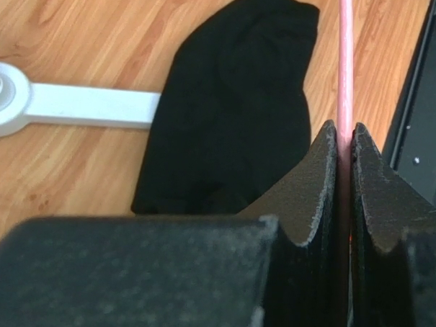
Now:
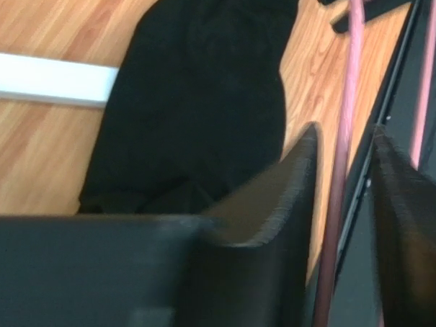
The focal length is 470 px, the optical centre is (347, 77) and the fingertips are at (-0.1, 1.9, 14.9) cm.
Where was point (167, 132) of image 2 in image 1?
[204, 146]
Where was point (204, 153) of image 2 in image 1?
[237, 164]
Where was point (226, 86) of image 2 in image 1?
[255, 104]
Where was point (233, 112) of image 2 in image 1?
[262, 126]
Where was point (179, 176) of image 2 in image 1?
[217, 184]
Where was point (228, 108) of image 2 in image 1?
[257, 123]
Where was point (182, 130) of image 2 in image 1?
[218, 144]
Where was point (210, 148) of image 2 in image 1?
[242, 158]
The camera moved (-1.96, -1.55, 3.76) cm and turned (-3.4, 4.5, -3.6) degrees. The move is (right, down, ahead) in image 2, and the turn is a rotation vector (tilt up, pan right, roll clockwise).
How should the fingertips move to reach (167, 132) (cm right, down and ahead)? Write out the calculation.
In image 1: (204, 146)
Lens distortion: small
Corrected for the turn = (204, 146) rotated by (3.4, -4.5, 3.6) degrees = (160, 109)
Shift in y = 109 - 132 = -23 px
Pixels from centre = 109 - 77 = 32 px
Depth = (focal length * move down - pixels from centre * move ahead) / shift = (470 * (-1.55) - 32 * 3.76) / (-23) = (-728.5 - 120.32) / (-23) = -848.82 / (-23) = 36.9 cm
Right of the camera = (x - centre x) * depth / focal length = (167 - 347) * 36.9 / 470 = -14.1 cm
Down from the camera = (y - centre y) * depth / focal length = (132 - 77) * 36.9 / 470 = 4.3 cm
From the fingertips = (right, down, depth) - fingertips = (-14.1, 4.3, 36.9) - (-0.1, 1.9, 14.9) = (-14.0, 2.4, 22.0) cm
Between the fingers? no
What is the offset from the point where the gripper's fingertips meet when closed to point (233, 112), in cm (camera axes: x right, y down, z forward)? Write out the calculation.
In image 1: (262, 126)
Lens distortion: small
Corrected for the turn = (262, 126) rotated by (3.4, -4.5, 3.6) degrees = (222, 92)
Shift in y = 92 - 112 = -20 px
Pixels from centre = 92 - 77 = 15 px
Depth = (focal length * move down - pixels from centre * move ahead) / shift = (470 * (-1.55) - 15 * 3.76) / (-20) = (-728.5 - 56.4) / (-20) = -784.9 / (-20) = 39.2 cm
Right of the camera = (x - centre x) * depth / focal length = (233 - 347) * 39.2 / 470 = -9.5 cm
Down from the camera = (y - centre y) * depth / focal length = (112 - 77) * 39.2 / 470 = 2.9 cm
From the fingertips = (right, down, depth) - fingertips = (-9.5, 2.9, 39.2) - (-0.1, 1.9, 14.9) = (-9.4, 1.0, 24.3) cm
Between the fingers? no
